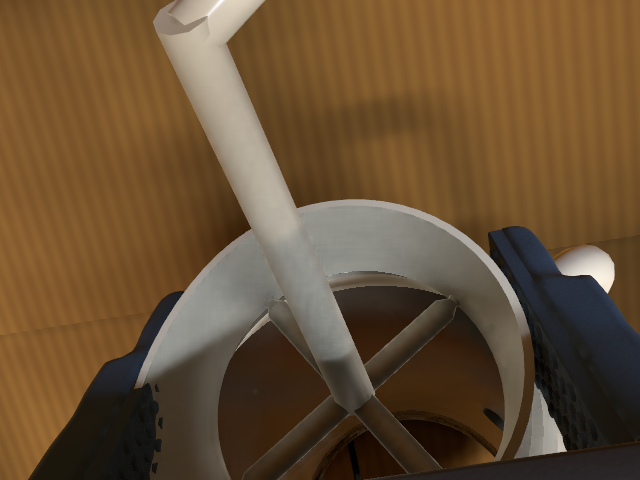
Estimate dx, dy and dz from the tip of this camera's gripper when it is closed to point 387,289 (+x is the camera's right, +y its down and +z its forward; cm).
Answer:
(2.0, 0.5, 7.1)

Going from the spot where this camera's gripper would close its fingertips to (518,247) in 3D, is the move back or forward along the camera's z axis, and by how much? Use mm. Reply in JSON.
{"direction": "back", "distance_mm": 22}

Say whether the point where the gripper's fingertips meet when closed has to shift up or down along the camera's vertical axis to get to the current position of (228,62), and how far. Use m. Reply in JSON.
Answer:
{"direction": "up", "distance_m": 0.030}

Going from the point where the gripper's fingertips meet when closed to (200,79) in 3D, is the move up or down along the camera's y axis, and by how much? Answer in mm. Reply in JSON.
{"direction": "up", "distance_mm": 29}

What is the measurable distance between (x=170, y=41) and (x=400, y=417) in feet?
1.14

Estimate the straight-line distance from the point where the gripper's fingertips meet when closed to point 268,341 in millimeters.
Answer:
81

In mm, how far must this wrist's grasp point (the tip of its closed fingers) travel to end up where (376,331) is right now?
109

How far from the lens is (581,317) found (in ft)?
0.33

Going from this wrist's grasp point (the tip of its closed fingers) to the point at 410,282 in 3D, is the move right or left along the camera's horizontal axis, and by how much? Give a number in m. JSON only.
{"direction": "right", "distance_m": 0.025}

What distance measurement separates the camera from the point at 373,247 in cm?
13.9

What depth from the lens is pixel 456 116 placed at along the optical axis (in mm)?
315

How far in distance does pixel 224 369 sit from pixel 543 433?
7.6 cm

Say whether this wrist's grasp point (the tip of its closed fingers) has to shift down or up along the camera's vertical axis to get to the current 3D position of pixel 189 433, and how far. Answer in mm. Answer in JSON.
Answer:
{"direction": "down", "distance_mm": 28}

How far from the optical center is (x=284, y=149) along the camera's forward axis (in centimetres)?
32.7

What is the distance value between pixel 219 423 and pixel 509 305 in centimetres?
14.0

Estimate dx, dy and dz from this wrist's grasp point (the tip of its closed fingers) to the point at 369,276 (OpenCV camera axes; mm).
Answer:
(10, -2, 39)

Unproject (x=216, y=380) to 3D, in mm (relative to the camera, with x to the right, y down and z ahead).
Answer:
(-25, 34, 137)

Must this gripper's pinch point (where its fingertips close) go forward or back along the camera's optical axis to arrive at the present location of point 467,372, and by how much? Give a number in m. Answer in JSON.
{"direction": "forward", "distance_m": 0.117}

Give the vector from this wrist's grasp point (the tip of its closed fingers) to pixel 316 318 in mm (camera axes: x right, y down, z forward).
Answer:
(-7, -2, -62)

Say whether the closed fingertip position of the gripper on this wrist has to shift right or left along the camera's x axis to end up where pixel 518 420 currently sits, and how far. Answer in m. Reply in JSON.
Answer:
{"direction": "right", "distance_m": 0.027}
